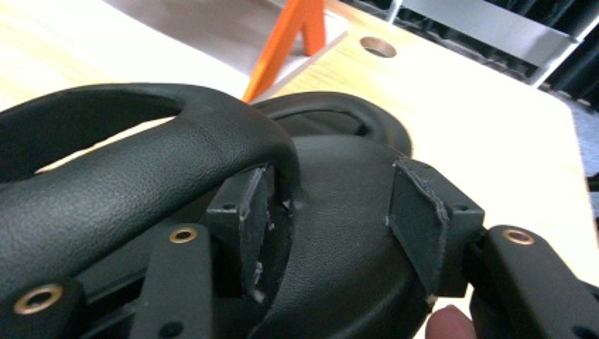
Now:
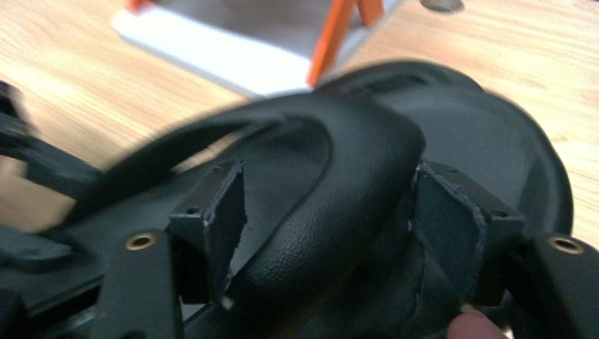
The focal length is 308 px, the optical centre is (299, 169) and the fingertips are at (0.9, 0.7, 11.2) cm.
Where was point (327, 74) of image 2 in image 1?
[263, 94]
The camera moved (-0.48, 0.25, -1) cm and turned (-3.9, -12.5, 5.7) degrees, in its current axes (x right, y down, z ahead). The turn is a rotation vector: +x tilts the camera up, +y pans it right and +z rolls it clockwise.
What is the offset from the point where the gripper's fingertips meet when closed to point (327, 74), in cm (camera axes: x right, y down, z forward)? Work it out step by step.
In image 1: (263, 94)
Lens distortion: small
Corrected for the turn = (263, 94) rotated by (3.9, 12.5, -5.7) degrees = (322, 72)
Parallax in x = 322 - 327 = -5 px, too small to triangulate
Depth by eye ≈ 27.3 cm
Right of the camera = (x - centre x) · depth / focal length = (327 - 299) · 27.3 / 308 = 2.5 cm
Down from the camera = (y - centre y) · depth / focal length = (74 - 169) · 27.3 / 308 = -8.4 cm
From the fingertips = (right, down, depth) - fingertips = (2.5, -8.4, 27.3) - (0.9, 0.7, 11.2) = (1.6, -9.1, 16.1) cm
If I closed now, would that point be between the fingertips? no
